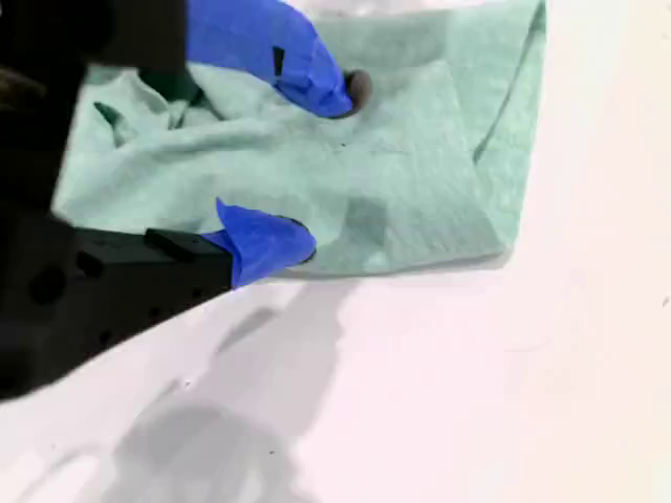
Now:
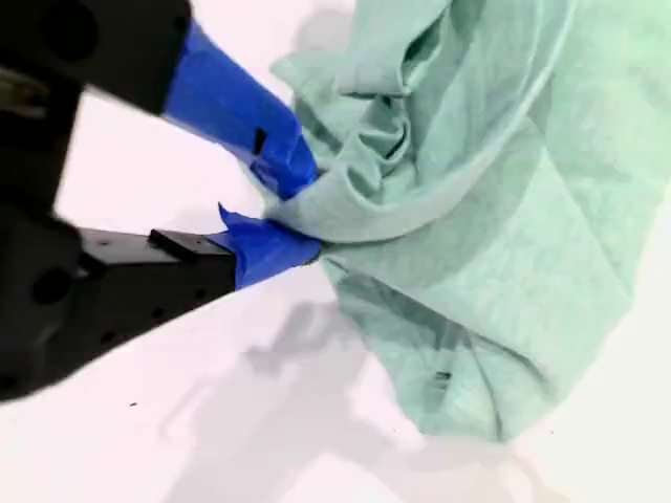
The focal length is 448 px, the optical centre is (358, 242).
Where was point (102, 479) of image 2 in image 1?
out of view
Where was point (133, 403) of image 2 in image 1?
out of view
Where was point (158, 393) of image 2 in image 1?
out of view
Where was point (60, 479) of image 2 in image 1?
out of view
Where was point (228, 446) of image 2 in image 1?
out of view
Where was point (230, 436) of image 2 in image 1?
out of view
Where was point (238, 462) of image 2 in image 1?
out of view
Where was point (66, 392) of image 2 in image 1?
out of view
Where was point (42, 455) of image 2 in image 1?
out of view
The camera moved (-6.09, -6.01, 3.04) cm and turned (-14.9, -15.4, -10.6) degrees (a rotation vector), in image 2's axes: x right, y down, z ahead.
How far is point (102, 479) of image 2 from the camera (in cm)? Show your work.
Same point in image 1: out of view, so can't triangulate
Depth: about 22.9 cm
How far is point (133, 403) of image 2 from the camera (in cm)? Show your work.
Same point in image 1: out of view, so can't triangulate
Depth: about 23.6 cm
